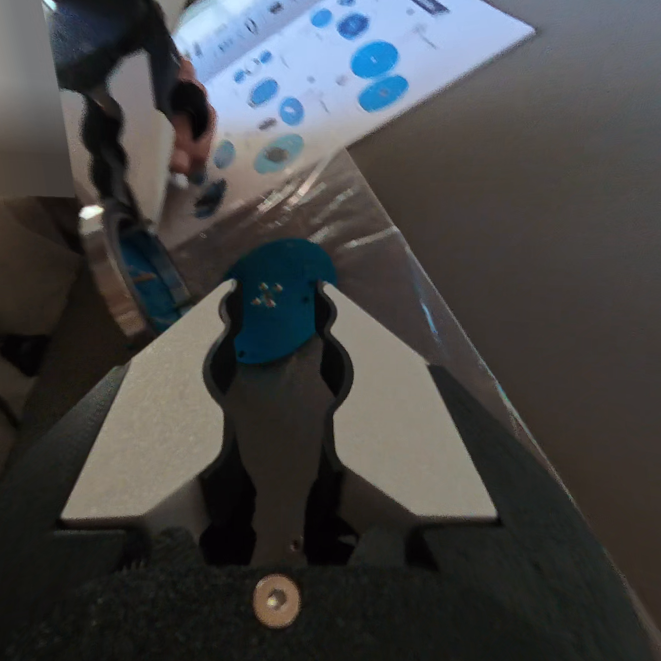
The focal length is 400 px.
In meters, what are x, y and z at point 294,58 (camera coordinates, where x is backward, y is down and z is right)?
(-0.342, -0.237, -0.034)

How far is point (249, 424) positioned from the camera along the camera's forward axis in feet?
0.622

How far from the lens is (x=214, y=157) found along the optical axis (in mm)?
320

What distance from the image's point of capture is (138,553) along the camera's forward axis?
60mm

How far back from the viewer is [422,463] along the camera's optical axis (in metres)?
0.074

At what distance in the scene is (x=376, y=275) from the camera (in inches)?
8.09

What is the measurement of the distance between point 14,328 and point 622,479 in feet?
1.146

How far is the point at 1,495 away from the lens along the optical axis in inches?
2.36

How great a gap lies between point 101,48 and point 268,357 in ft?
0.637

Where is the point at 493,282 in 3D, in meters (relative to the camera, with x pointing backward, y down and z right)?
(-0.182, -0.021, 0.068)

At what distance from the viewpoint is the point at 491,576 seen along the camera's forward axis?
0.059 metres

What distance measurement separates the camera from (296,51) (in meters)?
0.347

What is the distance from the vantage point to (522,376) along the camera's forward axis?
16.0 centimetres

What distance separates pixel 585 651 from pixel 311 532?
0.118 m

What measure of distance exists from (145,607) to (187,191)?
0.318m

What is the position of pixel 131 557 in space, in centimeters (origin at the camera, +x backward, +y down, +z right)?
(-5.8, 3.5, -3.1)
